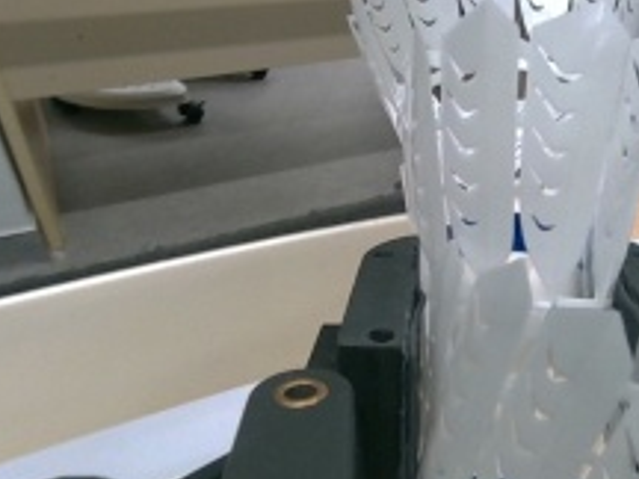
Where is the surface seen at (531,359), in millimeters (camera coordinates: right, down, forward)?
(25, 14, 72)

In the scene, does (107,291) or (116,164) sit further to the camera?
(116,164)

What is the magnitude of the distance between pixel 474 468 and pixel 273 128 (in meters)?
1.77

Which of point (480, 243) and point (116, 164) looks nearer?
point (480, 243)

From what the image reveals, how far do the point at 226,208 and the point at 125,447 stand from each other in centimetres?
124.6

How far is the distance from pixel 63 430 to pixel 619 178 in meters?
0.12

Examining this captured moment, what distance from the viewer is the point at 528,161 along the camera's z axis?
79mm

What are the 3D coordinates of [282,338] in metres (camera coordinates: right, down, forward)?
(-0.007, 0.021, 0.139)

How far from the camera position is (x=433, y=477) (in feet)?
0.26

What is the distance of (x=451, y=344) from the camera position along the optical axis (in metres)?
0.08

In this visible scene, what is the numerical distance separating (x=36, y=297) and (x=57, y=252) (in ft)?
4.41

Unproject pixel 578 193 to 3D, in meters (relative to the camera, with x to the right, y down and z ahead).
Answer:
(0.033, -0.006, 0.078)

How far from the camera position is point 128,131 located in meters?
1.80

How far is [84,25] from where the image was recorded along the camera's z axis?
1217mm

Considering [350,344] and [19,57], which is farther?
[19,57]

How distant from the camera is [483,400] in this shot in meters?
0.07

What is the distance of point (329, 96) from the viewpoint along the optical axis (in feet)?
6.50

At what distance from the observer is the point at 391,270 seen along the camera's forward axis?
0.10 metres

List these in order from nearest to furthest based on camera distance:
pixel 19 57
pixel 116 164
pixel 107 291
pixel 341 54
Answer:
pixel 107 291, pixel 19 57, pixel 341 54, pixel 116 164

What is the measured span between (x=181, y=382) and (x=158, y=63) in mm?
1238

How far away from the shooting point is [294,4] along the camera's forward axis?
4.277ft

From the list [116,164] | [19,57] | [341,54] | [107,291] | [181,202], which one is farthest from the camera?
[116,164]
